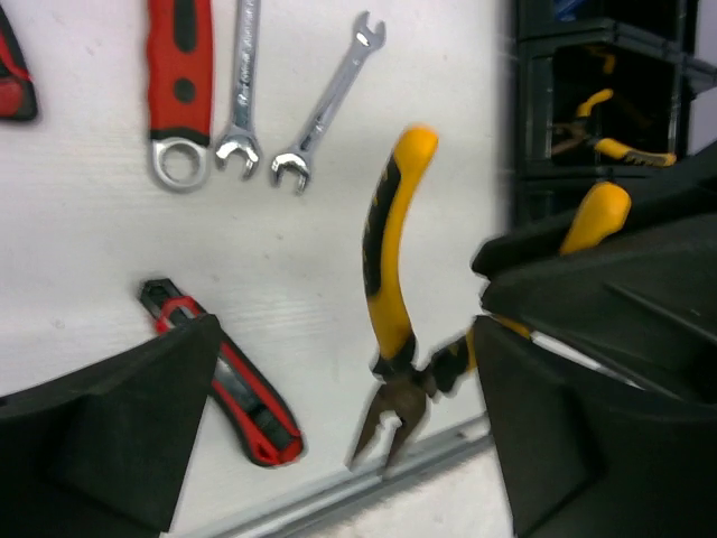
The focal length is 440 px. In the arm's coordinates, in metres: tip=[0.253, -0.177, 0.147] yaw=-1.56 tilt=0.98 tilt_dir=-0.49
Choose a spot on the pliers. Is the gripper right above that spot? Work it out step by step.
Pliers: pixel (390, 247)
Spot straight below the gripper: (212, 287)
Error right in the image ≈ 0.007 m
Error up in the image ≈ 0.026 m
Image right, in the arm's axes = (cos(yaw), sin(yaw)) = (cos(-1.56), sin(-1.56)) = (0.011, -1.000)
Image up, in the arm's axes = (-sin(yaw), cos(yaw)) = (1.000, 0.011)
Move = error right · image right + error up · image up = 0.007 · (0.011, -1.000) + 0.026 · (1.000, 0.011) = (0.026, -0.007) m
New position = tip + move = (0.253, -0.177) + (0.026, -0.007) = (0.279, -0.184) m
Distance to move = √(0.026² + (-0.007)²) = 0.027 m
Lined up (within 0.02 m)? 0.027 ≥ 0.02, so no
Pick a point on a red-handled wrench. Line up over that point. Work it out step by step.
Red-handled wrench: pixel (179, 67)
Spot straight below the gripper: (212, 287)
Error right in the image ≈ -0.020 m
Error up in the image ≈ 0.122 m
Image right, in the arm's axes = (cos(yaw), sin(yaw)) = (cos(-1.56), sin(-1.56)) = (0.011, -1.000)
Image up, in the arm's axes = (-sin(yaw), cos(yaw)) = (1.000, 0.011)
Move = error right · image right + error up · image up = -0.020 · (0.011, -1.000) + 0.122 · (1.000, 0.011) = (0.122, 0.021) m
New position = tip + move = (0.253, -0.177) + (0.122, 0.021) = (0.375, -0.156) m
Distance to move = √(0.122² + 0.021²) = 0.124 m
Lined up before moving (within 0.02 m)? 0.124 ≥ 0.02, so no
